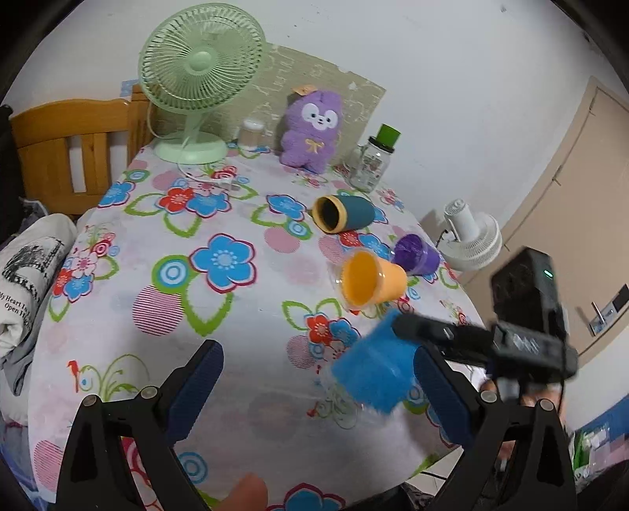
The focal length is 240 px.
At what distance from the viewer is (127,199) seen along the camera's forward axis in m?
0.28

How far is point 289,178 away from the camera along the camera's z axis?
0.50m

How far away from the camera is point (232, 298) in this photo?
9.89 inches

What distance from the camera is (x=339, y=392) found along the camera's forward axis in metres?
0.22

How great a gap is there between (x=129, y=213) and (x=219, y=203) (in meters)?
0.14

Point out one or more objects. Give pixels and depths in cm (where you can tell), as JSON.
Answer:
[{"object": "flowered tablecloth", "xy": [220, 299], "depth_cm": 24.4}, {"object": "green fan", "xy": [197, 79]}, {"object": "blue cup", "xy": [374, 374]}, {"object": "wooden chair", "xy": [57, 164]}, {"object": "purple cup", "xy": [417, 254], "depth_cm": 37.9}, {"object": "orange cup", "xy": [372, 283], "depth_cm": 29.3}]

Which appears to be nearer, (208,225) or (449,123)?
(208,225)

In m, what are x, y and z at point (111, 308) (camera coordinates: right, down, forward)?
(-0.207, 0.035, 0.178)

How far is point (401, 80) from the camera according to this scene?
487mm

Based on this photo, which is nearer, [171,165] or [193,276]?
[193,276]

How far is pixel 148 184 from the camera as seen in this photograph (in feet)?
1.04

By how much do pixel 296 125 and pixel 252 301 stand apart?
44.3 cm

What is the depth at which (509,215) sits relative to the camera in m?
1.02

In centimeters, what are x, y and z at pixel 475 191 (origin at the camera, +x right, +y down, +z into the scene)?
(71.9, -37.2, 86.9)

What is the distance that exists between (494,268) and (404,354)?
1348mm

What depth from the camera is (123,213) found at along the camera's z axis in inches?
10.15

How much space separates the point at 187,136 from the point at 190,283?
0.37m

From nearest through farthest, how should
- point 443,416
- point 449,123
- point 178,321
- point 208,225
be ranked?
point 443,416, point 178,321, point 208,225, point 449,123
